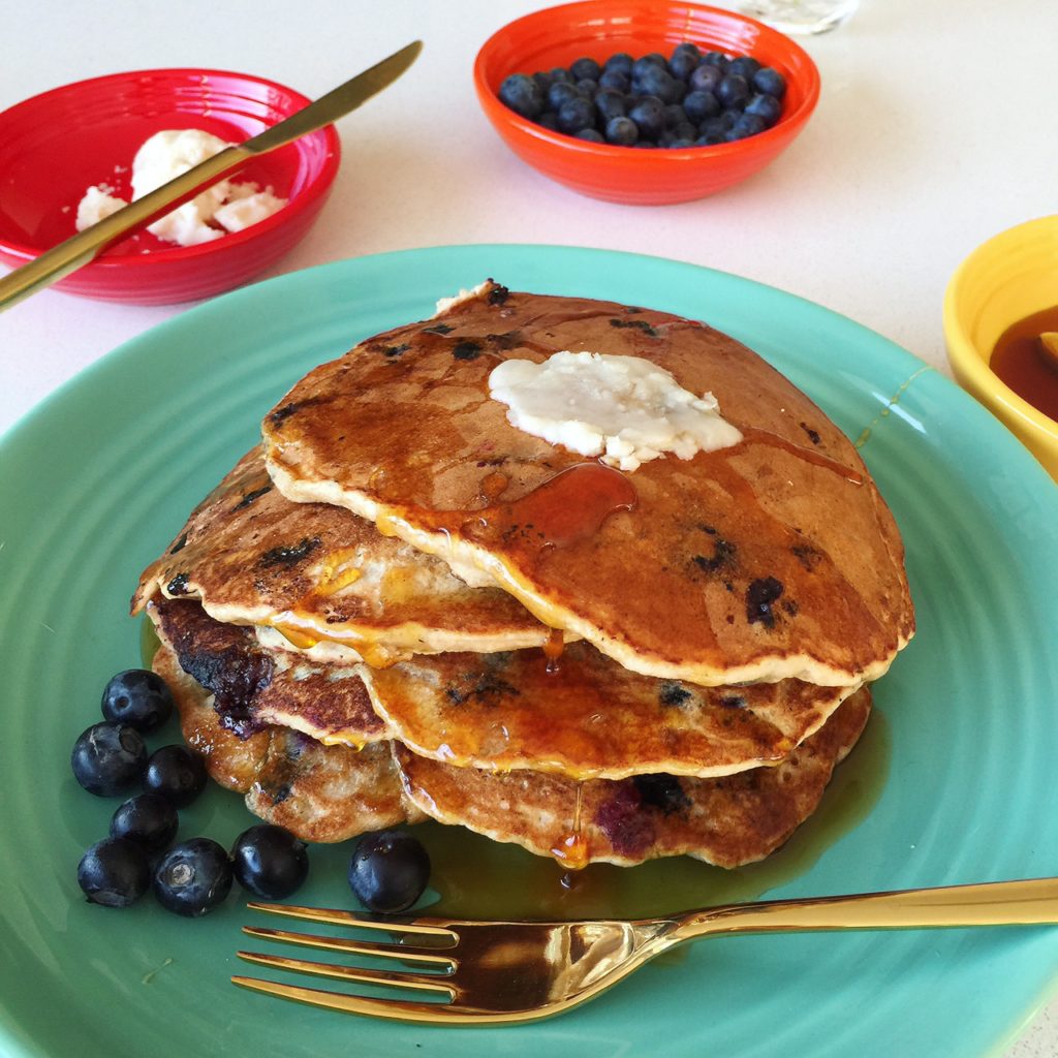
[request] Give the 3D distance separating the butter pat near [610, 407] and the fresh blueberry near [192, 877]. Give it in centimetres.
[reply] Estimated: 11.1 cm.
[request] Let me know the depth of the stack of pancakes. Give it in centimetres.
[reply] It's about 25.6 cm away.
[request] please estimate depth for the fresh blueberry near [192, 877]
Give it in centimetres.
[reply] Roughly 26.7 cm from the viewpoint.
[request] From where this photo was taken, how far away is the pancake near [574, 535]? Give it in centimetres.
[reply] 26.1 cm.
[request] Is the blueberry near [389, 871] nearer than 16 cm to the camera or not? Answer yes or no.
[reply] no
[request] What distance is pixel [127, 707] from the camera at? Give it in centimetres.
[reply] About 29.1 cm.
